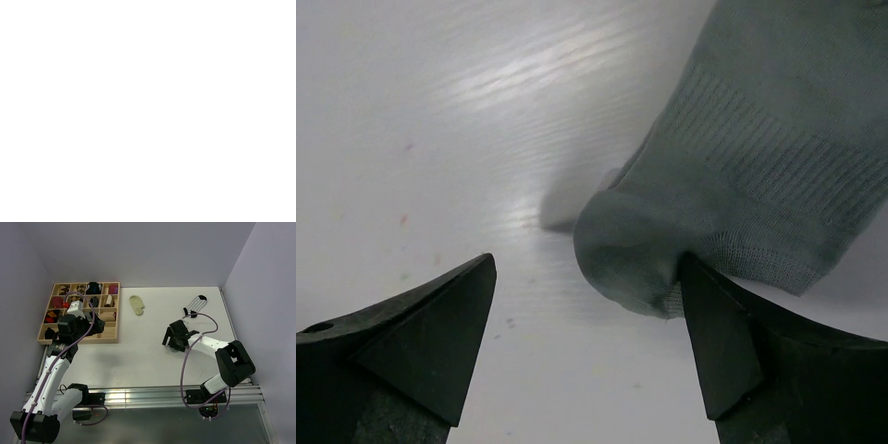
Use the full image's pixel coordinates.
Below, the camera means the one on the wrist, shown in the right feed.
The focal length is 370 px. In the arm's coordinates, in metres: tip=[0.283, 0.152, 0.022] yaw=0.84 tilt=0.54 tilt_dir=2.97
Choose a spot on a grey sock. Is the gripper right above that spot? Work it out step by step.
Grey sock: at (758, 157)
Where the gripper would land: (588, 262)
Gap right in the image ≈ 0.059 m
Gap up in the image ≈ 0.047 m
Image right, in the arm's axes = (cos(yaw), sin(yaw)) = (cos(0.84), sin(0.84)) = (0.667, 0.745)
Image up, in the arm's axes = (-sin(yaw), cos(yaw)) = (-0.745, 0.667)
Move = gap right · image right + gap up · image up = 0.059 · (0.667, 0.745) + 0.047 · (-0.745, 0.667) = (0.004, 0.075) m
New position = tip + move = (0.283, 0.152) + (0.004, 0.075) = (0.287, 0.227) m
Distance to move = √(0.004² + 0.075²) = 0.075 m
Lined up (within 0.02 m)? 0.075 ≥ 0.02, so no
